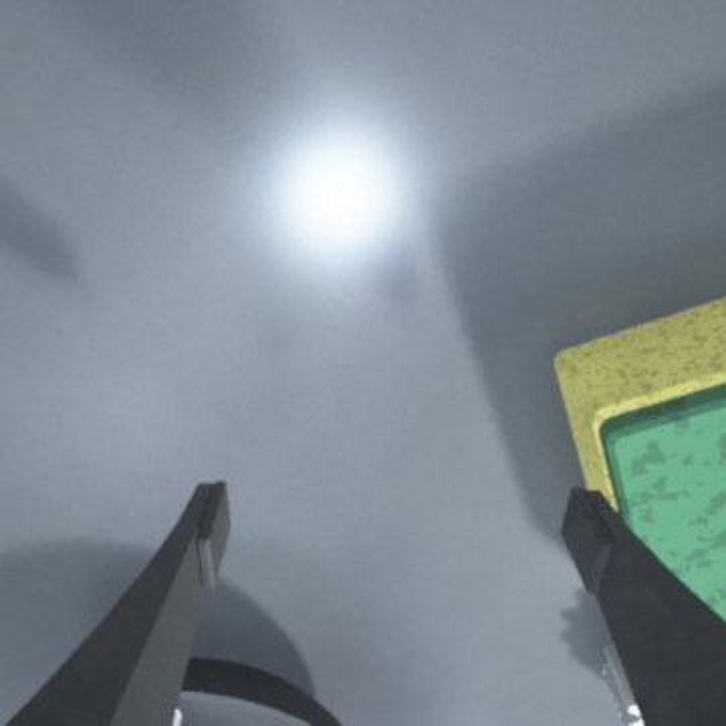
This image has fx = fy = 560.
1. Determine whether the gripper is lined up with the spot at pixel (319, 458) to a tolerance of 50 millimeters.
Yes
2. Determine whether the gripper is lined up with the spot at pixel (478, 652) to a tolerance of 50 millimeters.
No
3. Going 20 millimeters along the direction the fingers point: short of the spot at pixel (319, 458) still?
Yes
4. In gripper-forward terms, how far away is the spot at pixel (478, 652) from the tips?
33 millimeters
